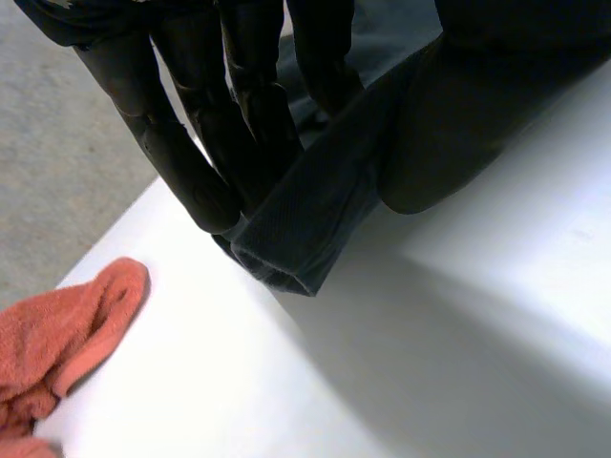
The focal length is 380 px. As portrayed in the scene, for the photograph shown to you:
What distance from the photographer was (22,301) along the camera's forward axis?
0.374 meters
